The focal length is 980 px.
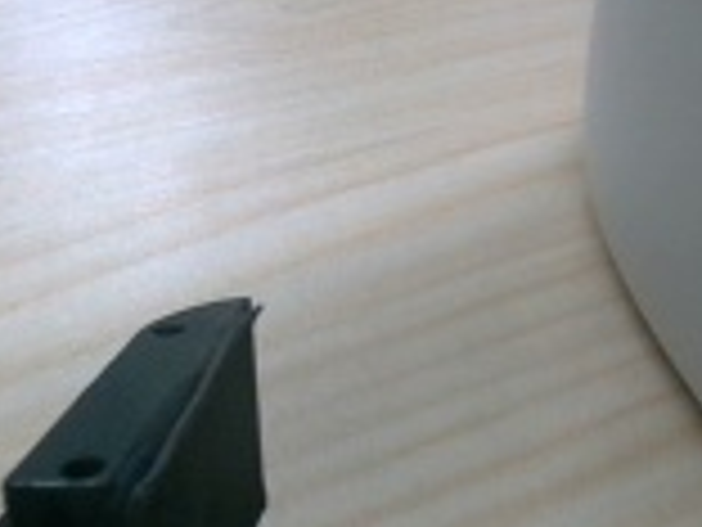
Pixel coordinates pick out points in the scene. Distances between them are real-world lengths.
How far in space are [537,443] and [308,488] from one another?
0.118 ft

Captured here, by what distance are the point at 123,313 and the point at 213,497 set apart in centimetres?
8.6

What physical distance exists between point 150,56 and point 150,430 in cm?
15.9

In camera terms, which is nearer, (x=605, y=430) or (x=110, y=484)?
(x=110, y=484)

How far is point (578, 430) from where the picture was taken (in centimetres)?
15.1

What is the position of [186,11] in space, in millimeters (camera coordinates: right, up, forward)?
(-37, 59, 236)

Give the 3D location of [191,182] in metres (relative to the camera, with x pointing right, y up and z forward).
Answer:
(-0.030, 0.015, 0.193)

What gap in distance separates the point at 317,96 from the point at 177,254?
2.10 inches

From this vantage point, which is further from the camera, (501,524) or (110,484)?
(501,524)

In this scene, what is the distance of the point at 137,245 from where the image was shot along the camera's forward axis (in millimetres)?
181

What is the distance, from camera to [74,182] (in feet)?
0.635

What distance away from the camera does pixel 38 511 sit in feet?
0.233

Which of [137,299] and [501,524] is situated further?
[137,299]

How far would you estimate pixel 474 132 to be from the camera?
205 mm

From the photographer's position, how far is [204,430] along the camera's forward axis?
0.279 feet

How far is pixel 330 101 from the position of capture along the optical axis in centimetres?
21.2

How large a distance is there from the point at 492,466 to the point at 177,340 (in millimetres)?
70

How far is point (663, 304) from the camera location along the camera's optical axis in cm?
15.7

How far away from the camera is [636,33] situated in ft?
0.470

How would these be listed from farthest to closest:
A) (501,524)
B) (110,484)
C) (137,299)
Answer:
(137,299), (501,524), (110,484)

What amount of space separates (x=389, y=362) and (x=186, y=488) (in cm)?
8.2

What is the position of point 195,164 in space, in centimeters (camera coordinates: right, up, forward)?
(-3.0, 1.9, 19.7)

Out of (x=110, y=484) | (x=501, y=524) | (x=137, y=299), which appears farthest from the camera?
(x=137, y=299)
